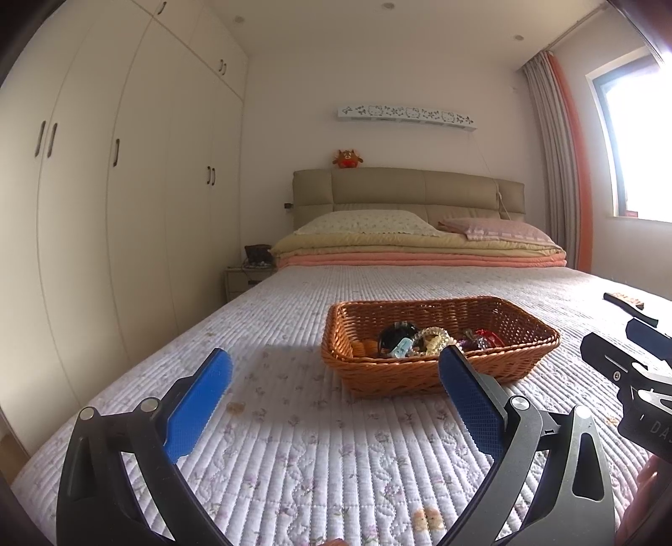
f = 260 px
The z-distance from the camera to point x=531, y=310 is 49.3 centimetres.
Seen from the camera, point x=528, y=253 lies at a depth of 118.1 centimetres.
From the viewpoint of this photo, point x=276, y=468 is 16.0 centimetres away.
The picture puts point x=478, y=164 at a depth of 176.9 centimetres.
